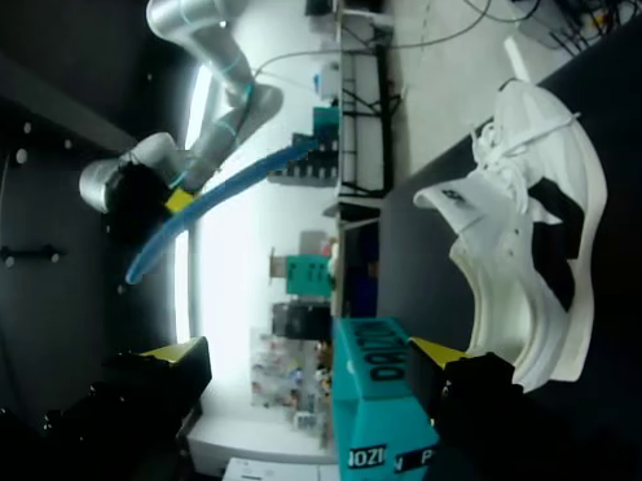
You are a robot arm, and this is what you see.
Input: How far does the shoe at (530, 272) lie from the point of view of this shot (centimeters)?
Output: About 14 cm from the camera.
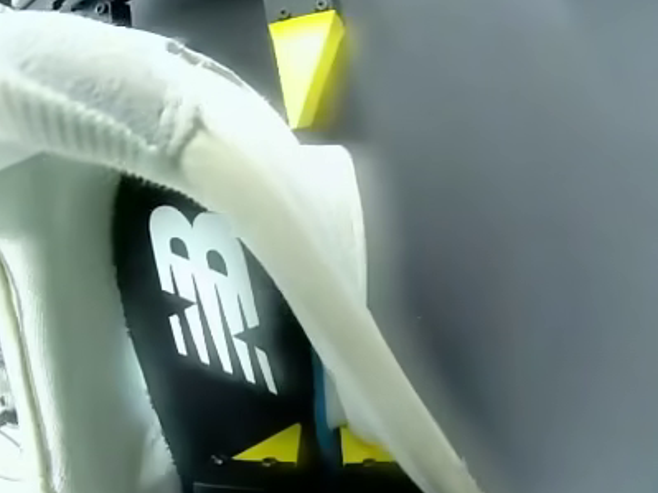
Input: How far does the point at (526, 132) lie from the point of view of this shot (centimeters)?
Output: About 11 cm from the camera.
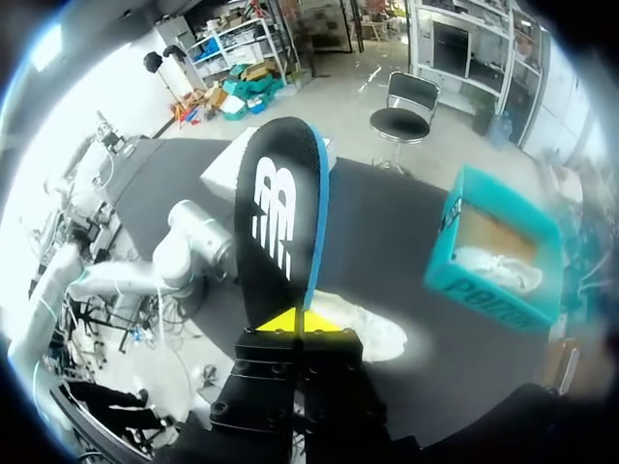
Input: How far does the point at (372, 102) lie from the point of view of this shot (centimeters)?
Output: About 209 cm from the camera.
